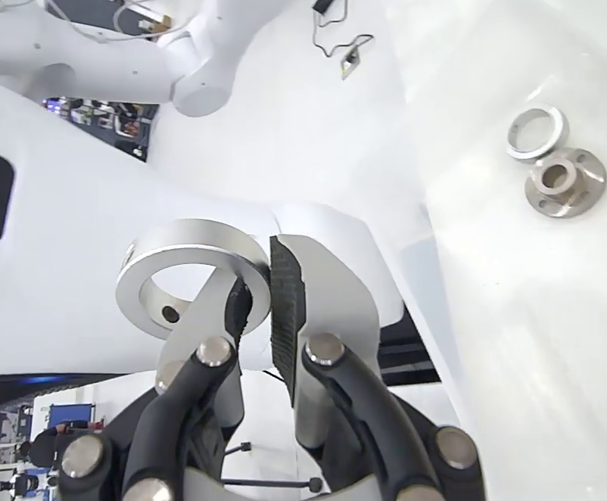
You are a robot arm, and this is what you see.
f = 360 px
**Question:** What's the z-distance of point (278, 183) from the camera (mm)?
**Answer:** About 2100 mm.

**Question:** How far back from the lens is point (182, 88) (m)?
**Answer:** It's 0.537 m away.

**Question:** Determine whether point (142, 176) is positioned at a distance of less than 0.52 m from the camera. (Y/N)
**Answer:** Y

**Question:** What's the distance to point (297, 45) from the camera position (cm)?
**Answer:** Point (297, 45) sits about 210.1 cm away.

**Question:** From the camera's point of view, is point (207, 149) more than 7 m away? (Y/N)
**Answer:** N

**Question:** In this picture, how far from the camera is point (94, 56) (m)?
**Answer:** The depth is 0.435 m.

